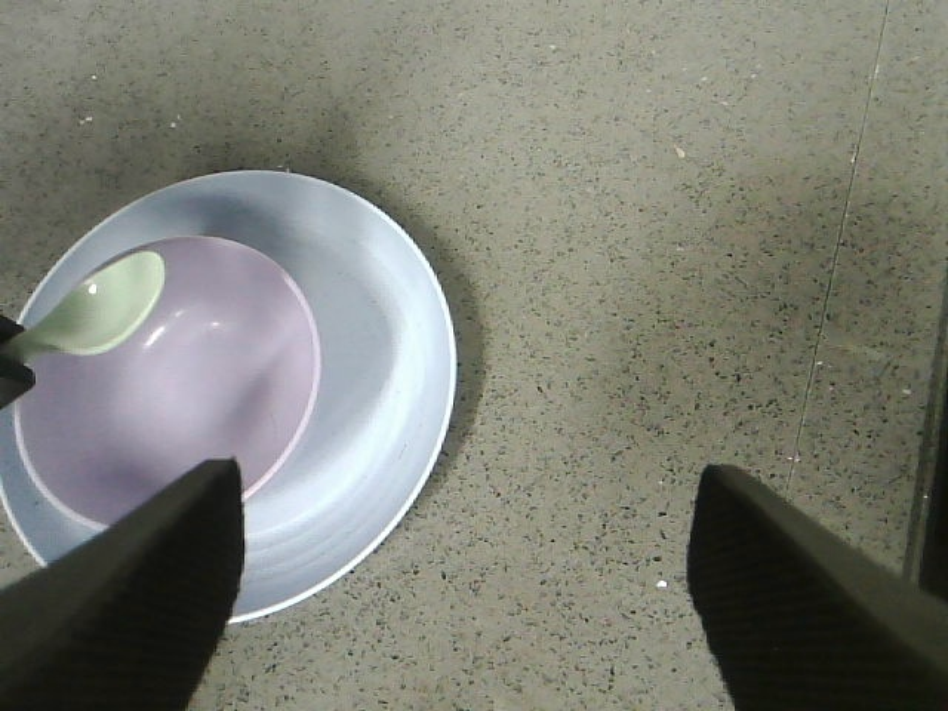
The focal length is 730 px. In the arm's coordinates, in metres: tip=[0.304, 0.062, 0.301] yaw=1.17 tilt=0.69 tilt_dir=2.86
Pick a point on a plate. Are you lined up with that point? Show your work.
Plate: at (357, 470)
Where the gripper would land if it went straight down: (512, 552)
Gap right in the picture ≈ -0.073 m
Gap up in the picture ≈ 0.036 m
Picture right, in the arm's axes = (cos(yaw), sin(yaw)) = (cos(1.17), sin(1.17)) = (0.390, 0.921)
Picture up, in the arm's axes = (-sin(yaw), cos(yaw)) = (-0.921, 0.390)
Move = gap right · picture right + gap up · picture up = -0.073 · (0.390, 0.921) + 0.036 · (-0.921, 0.390) = (-0.062, -0.053) m
Target = tip + move = (0.304, 0.062) + (-0.062, -0.053) = (0.242, 0.009) m
Length of the move = √((-0.062)² + (-0.053)²) = 0.082 m
Lined up (within 0.02 m)? 0.082 ≥ 0.02, so no
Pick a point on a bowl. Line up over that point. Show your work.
Bowl: at (212, 381)
Where the gripper would land if it went straight down: (512, 552)
Gap right in the picture ≈ -0.150 m
Gap up in the picture ≈ 0.081 m
Picture right, in the arm's axes = (cos(yaw), sin(yaw)) = (cos(1.17), sin(1.17)) = (0.390, 0.921)
Picture up, in the arm's axes = (-sin(yaw), cos(yaw)) = (-0.921, 0.390)
Move = gap right · picture right + gap up · picture up = -0.150 · (0.390, 0.921) + 0.081 · (-0.921, 0.390) = (-0.133, -0.107) m
Target = tip + move = (0.304, 0.062) + (-0.133, -0.107) = (0.171, -0.045) m
Length of the move = √((-0.133)² + (-0.107)²) = 0.171 m
Lined up before moving (within 0.02 m)? 0.171 ≥ 0.02, so no
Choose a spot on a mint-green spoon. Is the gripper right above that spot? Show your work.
Mint-green spoon: at (110, 304)
Where the gripper would land if it went straight down: (512, 552)
Gap right in the picture ≈ -0.160 m
Gap up in the picture ≈ 0.093 m
Picture right, in the arm's axes = (cos(yaw), sin(yaw)) = (cos(1.17), sin(1.17)) = (0.390, 0.921)
Picture up, in the arm's axes = (-sin(yaw), cos(yaw)) = (-0.921, 0.390)
Move = gap right · picture right + gap up · picture up = -0.160 · (0.390, 0.921) + 0.093 · (-0.921, 0.390) = (-0.148, -0.111) m
Target = tip + move = (0.304, 0.062) + (-0.148, -0.111) = (0.156, -0.049) m
Length of the move = √((-0.148)² + (-0.111)²) = 0.185 m
Lined up (within 0.02 m)? 0.185 ≥ 0.02, so no
